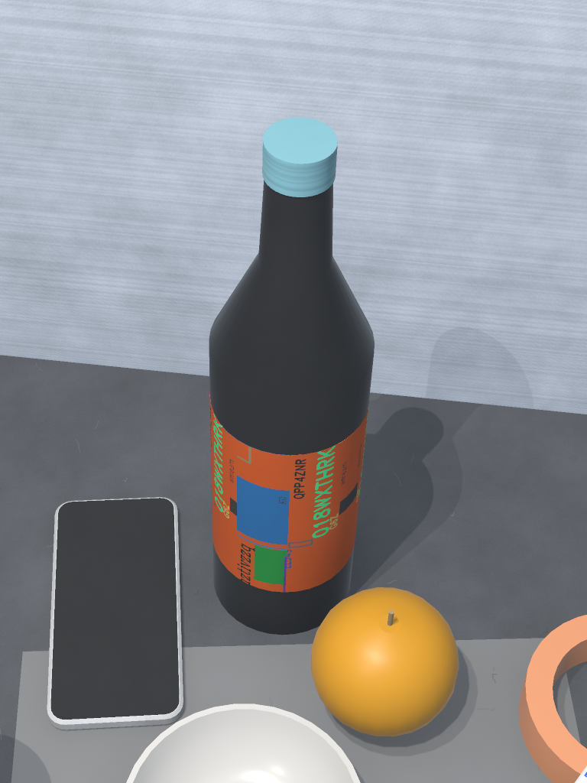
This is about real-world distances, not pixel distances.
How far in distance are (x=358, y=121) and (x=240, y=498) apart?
0.252m

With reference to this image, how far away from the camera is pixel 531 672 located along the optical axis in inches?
29.14

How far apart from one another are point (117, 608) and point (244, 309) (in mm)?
219

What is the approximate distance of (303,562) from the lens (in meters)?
0.732

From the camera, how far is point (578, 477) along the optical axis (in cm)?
85.9

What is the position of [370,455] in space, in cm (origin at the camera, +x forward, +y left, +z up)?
(86.6, -4.6, -3.8)

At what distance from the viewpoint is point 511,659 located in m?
0.773

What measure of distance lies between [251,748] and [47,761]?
102mm

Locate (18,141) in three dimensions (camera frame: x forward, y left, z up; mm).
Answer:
(873, 165, 150)

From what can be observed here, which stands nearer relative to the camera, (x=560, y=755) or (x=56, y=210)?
(x=560, y=755)

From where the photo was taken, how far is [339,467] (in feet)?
2.260

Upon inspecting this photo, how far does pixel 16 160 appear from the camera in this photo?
885mm

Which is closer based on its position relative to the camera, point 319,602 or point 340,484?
point 340,484

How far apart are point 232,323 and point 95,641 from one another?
214mm

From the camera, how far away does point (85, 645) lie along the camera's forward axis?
761 mm

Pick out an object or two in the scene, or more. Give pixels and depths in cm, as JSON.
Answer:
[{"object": "bottle", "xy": [289, 401], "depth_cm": 64.2}]

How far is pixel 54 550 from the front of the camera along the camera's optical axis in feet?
2.633

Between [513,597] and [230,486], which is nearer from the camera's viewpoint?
[230,486]
